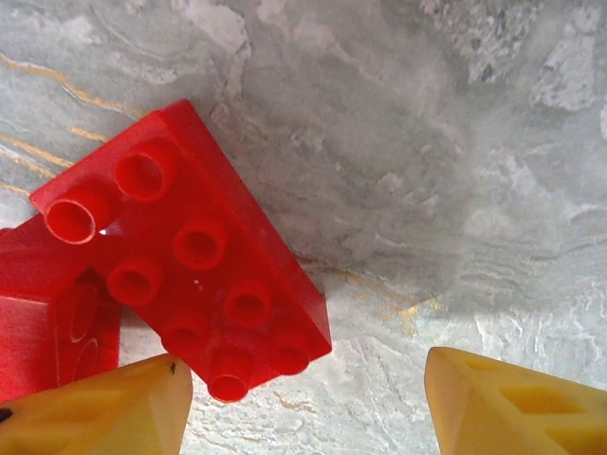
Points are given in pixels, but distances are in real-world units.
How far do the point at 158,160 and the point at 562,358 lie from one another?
13.0 centimetres

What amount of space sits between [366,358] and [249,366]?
42mm

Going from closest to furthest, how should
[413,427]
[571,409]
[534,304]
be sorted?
[571,409] → [534,304] → [413,427]

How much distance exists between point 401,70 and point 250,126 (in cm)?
3.5

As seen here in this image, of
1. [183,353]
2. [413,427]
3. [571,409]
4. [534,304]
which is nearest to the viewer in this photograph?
[571,409]

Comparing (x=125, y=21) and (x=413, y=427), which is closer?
(x=125, y=21)

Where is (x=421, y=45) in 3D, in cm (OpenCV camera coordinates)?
(2.4, -3.8, 7.7)

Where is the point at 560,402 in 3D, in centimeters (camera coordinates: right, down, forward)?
(4.6, 3.2, 6.6)

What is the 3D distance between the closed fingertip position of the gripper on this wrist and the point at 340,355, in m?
0.021

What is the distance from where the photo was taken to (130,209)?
0.071 meters

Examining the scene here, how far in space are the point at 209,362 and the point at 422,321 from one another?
0.198ft

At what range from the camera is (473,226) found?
95 mm

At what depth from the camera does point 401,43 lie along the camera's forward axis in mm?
77

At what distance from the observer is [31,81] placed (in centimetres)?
7.7

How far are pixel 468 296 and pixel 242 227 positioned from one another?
0.069 m

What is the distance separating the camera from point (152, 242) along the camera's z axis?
74 millimetres

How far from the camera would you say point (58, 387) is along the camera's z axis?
0.242ft

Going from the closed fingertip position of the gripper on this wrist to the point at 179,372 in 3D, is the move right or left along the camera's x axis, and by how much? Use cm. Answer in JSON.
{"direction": "left", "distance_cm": 3.0}

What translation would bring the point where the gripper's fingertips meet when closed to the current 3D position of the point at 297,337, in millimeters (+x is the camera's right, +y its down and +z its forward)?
(-3, -10, -9)

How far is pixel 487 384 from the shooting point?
0.230 ft

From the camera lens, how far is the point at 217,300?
0.081 m

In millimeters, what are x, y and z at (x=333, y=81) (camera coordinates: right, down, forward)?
(6, -31, 79)

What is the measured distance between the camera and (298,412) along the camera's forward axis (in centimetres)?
12.2

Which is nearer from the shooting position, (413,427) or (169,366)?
(169,366)

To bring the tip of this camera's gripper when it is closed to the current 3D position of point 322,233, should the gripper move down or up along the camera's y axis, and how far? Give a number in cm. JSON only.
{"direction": "up", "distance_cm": 3.4}

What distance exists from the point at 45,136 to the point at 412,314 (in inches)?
4.03
